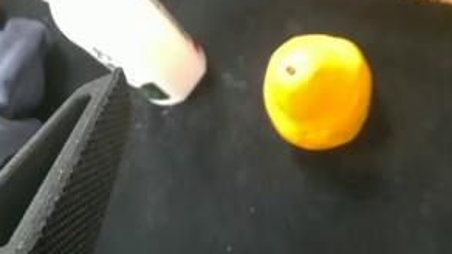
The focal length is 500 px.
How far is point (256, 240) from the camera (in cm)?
32.6
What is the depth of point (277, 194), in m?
0.334
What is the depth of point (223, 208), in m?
0.343
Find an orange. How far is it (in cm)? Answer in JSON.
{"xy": [319, 79], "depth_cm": 27.6}
